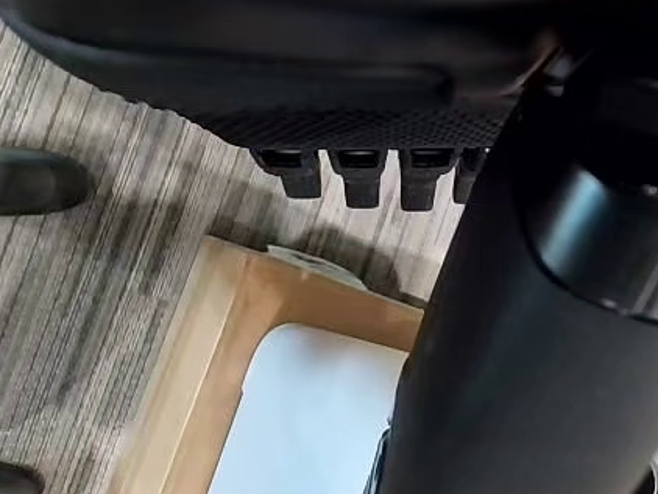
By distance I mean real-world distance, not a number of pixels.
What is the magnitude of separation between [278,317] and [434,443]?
397 millimetres

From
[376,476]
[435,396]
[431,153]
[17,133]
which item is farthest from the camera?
[17,133]

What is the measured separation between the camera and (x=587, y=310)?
6.2cm

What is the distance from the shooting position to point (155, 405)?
0.58 m

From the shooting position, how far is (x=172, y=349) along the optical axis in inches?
22.59

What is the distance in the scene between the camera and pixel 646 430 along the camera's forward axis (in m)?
0.07

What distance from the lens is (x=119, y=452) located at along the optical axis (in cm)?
58.0

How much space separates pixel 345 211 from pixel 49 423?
0.40 metres

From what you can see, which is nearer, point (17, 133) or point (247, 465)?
point (247, 465)

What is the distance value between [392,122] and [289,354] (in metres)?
0.37

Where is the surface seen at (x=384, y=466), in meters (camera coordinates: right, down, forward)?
(0.013, 0.049, 0.107)

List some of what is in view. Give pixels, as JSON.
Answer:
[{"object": "wooden board", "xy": [173, 393]}]

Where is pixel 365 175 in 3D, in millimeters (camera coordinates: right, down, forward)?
(13, -25, 167)

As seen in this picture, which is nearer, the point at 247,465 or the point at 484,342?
the point at 484,342

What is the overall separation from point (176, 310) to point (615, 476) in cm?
55.7

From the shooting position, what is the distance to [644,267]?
0.06 m

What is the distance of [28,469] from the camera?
1.806ft

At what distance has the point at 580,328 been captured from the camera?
0.06m
